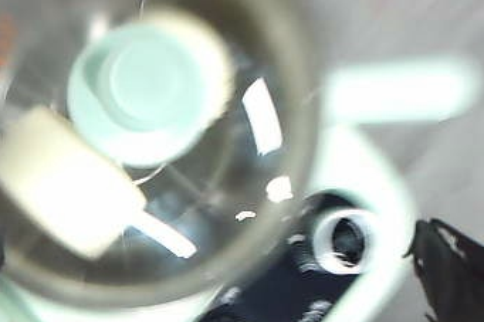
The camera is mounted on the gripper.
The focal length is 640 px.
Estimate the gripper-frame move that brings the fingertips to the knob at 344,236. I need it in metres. 0.065 m right, then 0.111 m down, then 0.170 m forward.
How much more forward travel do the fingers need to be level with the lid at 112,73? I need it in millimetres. Approx. 80 mm.
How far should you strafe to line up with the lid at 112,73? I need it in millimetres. 31 mm left.
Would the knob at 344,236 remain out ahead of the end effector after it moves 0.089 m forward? Yes.
